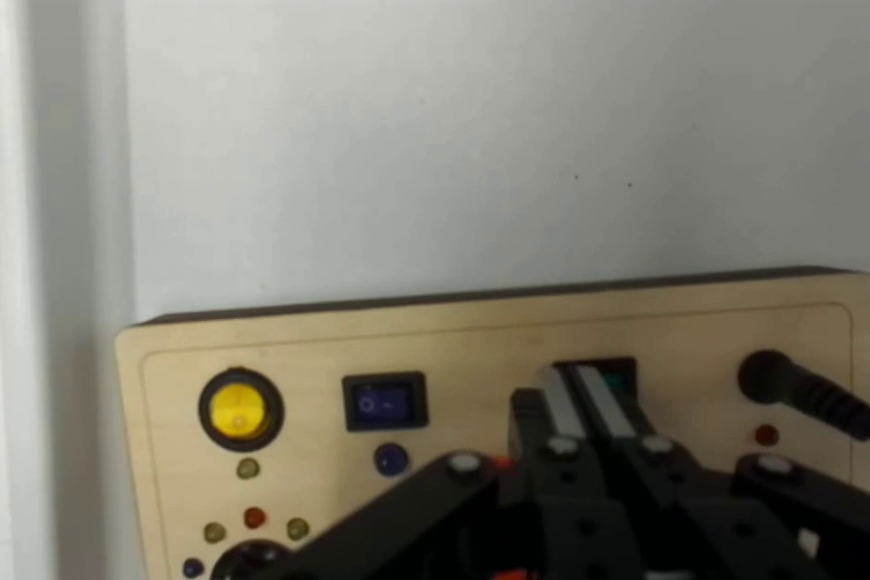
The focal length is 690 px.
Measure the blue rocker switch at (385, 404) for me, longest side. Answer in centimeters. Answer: approximately 2.1 cm
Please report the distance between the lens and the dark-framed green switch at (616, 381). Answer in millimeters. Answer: approximately 169 mm
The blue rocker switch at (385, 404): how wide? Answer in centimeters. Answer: approximately 1.4 cm
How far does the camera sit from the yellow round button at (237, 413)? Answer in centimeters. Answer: approximately 17.6 cm
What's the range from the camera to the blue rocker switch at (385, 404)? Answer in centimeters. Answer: approximately 17.3 cm
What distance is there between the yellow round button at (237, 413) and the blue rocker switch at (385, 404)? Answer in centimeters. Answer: approximately 3.8 cm
